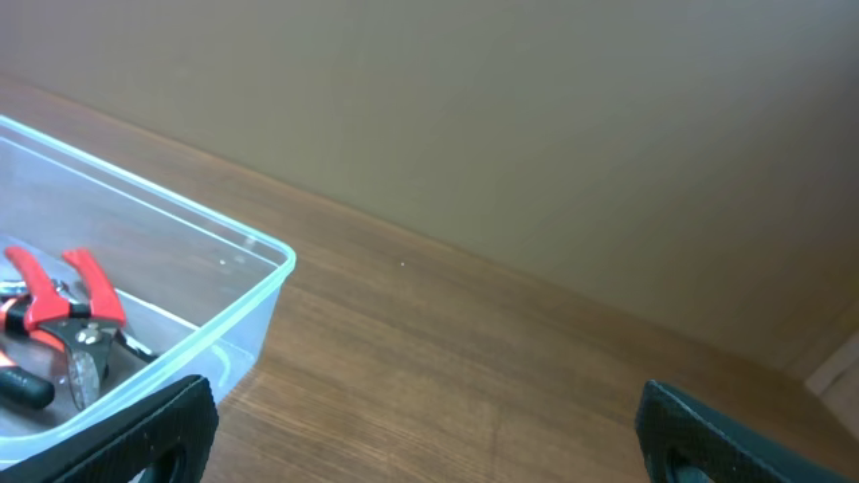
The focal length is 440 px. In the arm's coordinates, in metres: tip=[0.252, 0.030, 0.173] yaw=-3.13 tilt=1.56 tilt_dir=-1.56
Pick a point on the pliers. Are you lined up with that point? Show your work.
Pliers: at (61, 302)
Where the gripper would land if lowered vertically: below the picture
Offset right in the picture ≈ -0.195 m
Offset up in the picture ≈ 0.161 m
Picture right, in the arm's axes = (cos(yaw), sin(yaw)) = (cos(-3.13), sin(-3.13)) = (-1.000, -0.012)
Picture up, in the arm's axes = (-sin(yaw), cos(yaw)) = (0.012, -1.000)
Move = offset right × picture right + offset up × picture up = -0.195 × (-1.000, -0.012) + 0.161 × (0.012, -1.000) = (0.197, -0.159) m
Goal = tip + move = (0.252, 0.030) + (0.197, -0.159) = (0.449, -0.129) m
Distance to move = √(0.197² + (-0.159)²) = 0.253 m
Lined up (within 0.02 m)? 0.253 ≥ 0.02, so no
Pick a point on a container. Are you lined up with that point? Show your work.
Container: at (262, 290)
Where the gripper would land if lowered vertically: below the picture
Offset right in the picture ≈ -0.069 m
Offset up in the picture ≈ 0.142 m
Picture right, in the arm's axes = (cos(yaw), sin(yaw)) = (cos(-3.13), sin(-3.13)) = (-1.000, -0.012)
Picture up, in the arm's axes = (-sin(yaw), cos(yaw)) = (0.012, -1.000)
Move = offset right × picture right + offset up × picture up = -0.069 × (-1.000, -0.012) + 0.142 × (0.012, -1.000) = (0.071, -0.141) m
Goal = tip + move = (0.252, 0.030) + (0.071, -0.141) = (0.323, -0.111) m
Distance to move = √(0.071² + (-0.141)²) = 0.158 m
Lined up (within 0.02 m)? 0.158 ≥ 0.02, so no
